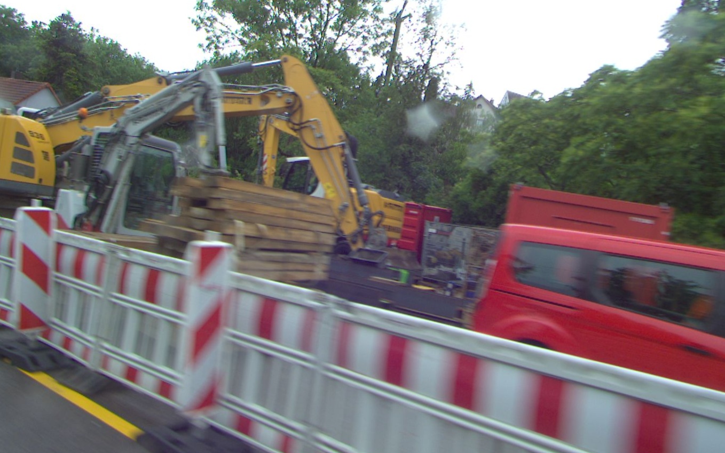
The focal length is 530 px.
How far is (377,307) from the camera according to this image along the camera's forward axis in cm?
708

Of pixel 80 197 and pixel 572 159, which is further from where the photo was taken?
pixel 572 159

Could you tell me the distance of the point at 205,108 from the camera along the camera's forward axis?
714 centimetres

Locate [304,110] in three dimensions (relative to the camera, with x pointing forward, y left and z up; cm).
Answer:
(1176, 129, 250)

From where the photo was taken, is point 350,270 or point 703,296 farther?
point 350,270

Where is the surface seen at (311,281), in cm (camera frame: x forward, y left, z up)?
(642, 62, -64)

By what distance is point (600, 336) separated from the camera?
184 inches

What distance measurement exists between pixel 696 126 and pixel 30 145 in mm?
12575

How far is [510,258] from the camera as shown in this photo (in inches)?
209

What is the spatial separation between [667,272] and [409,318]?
381 centimetres

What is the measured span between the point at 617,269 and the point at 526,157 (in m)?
14.4

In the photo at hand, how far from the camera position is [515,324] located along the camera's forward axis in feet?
16.6

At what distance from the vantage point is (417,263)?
1564cm

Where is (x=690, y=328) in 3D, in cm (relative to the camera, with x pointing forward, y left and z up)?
(432, -271, -81)

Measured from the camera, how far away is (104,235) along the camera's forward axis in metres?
6.78

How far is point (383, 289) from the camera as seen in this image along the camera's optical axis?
28.1ft

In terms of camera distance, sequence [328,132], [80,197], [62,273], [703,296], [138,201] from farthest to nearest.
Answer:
[328,132] → [138,201] → [80,197] → [62,273] → [703,296]

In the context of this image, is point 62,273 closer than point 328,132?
Yes

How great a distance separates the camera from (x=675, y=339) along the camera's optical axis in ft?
14.2

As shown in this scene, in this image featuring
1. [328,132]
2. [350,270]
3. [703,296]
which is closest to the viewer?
[703,296]

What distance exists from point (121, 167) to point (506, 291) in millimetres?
5725

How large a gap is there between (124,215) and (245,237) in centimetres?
371

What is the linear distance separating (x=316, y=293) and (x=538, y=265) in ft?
9.22
